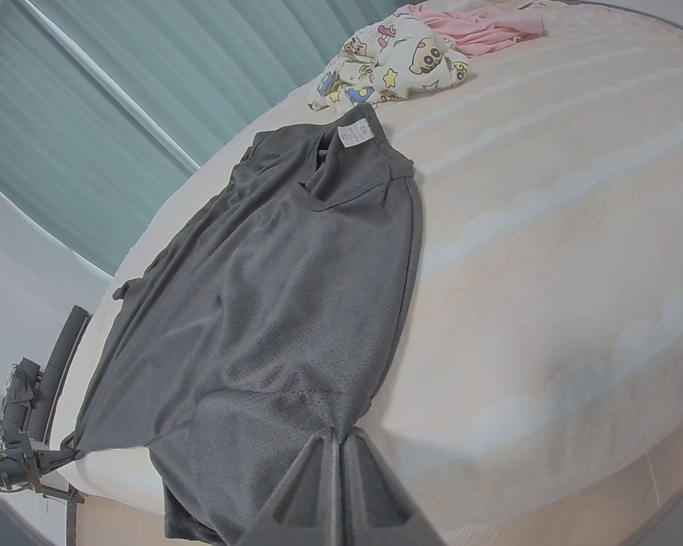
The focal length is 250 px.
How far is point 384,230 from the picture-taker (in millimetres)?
138

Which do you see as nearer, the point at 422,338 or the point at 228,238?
the point at 422,338

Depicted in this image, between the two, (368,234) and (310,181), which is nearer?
(368,234)

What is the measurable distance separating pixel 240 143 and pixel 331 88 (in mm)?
540

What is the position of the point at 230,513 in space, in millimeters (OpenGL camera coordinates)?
(-54, -115, -81)

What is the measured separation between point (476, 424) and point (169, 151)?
6.622 ft

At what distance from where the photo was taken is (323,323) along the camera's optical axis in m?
0.118

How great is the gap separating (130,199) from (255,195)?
2088 mm

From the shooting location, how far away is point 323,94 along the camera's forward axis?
40.2 cm

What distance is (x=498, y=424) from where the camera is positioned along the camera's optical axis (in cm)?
6.6

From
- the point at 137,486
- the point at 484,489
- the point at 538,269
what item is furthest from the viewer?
the point at 137,486

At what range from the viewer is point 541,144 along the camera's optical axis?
4.87 inches

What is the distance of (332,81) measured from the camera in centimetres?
38.8

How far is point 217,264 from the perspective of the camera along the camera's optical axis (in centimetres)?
23.2

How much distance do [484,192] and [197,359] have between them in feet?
0.700

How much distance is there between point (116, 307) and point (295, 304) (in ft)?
2.217

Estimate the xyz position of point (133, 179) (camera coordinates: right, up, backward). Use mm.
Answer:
(-1527, 741, -1464)

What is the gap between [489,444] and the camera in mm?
64

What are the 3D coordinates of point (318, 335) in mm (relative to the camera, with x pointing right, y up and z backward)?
(-11, -29, -115)

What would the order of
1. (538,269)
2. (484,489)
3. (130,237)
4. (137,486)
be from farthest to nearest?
(130,237) → (137,486) → (538,269) → (484,489)

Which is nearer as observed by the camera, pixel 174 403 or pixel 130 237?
pixel 174 403

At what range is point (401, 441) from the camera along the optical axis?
77mm
